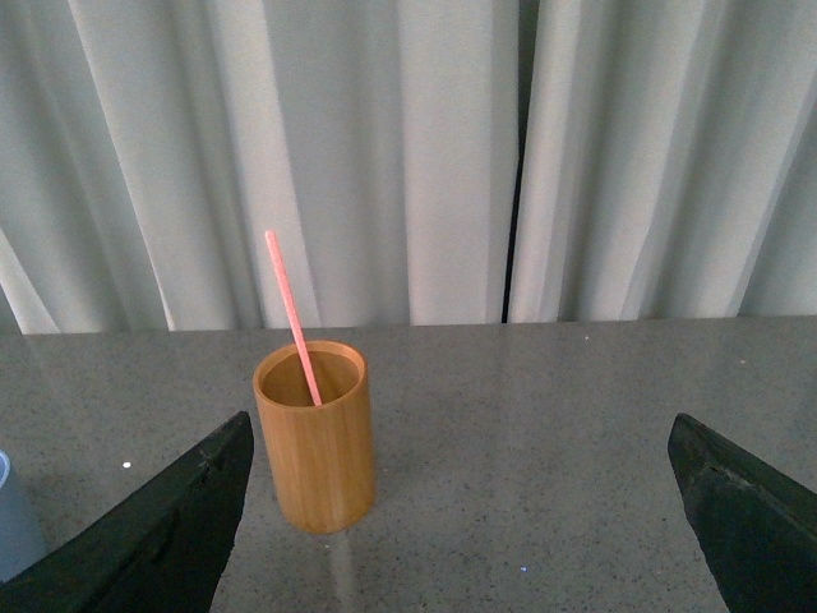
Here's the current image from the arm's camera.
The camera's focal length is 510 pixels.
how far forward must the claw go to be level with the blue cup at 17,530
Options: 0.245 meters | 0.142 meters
0.142 meters

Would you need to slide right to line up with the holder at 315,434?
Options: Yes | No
No

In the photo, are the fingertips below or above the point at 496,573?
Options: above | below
above

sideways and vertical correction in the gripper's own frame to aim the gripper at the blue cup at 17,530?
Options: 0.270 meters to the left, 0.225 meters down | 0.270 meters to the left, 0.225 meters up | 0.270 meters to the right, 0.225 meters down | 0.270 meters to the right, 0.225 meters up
0.270 meters to the left, 0.225 meters down

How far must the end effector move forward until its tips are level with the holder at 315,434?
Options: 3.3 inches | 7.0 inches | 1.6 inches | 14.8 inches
7.0 inches

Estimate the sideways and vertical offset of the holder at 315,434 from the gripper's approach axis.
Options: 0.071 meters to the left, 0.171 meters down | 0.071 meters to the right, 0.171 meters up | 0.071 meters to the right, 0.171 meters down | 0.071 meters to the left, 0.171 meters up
0.071 meters to the left, 0.171 meters down

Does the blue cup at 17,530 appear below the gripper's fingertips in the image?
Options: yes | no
yes

